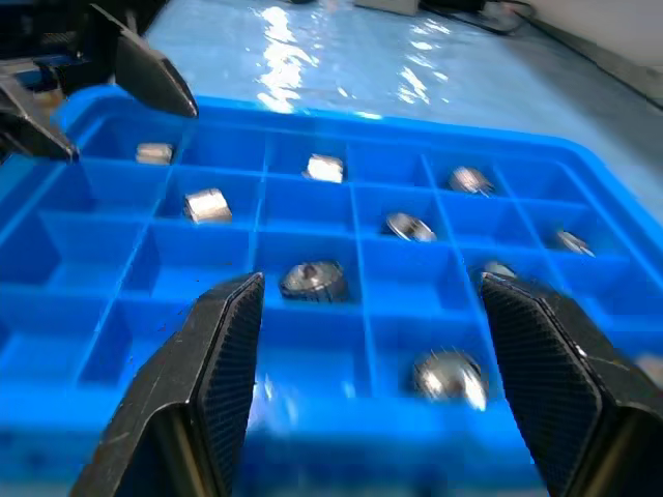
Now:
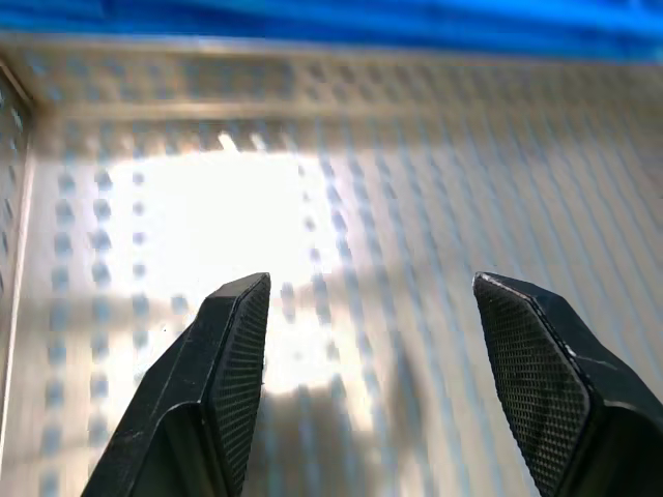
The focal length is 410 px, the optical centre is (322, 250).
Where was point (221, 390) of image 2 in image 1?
on the gripper
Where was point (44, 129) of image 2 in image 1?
out of view
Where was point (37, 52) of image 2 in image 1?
out of view
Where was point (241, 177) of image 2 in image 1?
out of view
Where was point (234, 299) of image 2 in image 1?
on the gripper
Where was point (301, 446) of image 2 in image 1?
out of view
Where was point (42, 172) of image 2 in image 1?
out of view
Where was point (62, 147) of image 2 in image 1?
out of view
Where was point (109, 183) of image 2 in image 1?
out of view
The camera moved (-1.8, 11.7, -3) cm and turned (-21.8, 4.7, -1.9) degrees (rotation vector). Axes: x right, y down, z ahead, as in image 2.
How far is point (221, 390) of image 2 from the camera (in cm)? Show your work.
In image 1: it moves with the camera, so can't triangulate
Estimated depth ≈ 6.4 cm
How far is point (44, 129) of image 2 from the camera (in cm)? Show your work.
In image 1: out of view, so can't triangulate
Estimated depth ≈ 16.8 cm
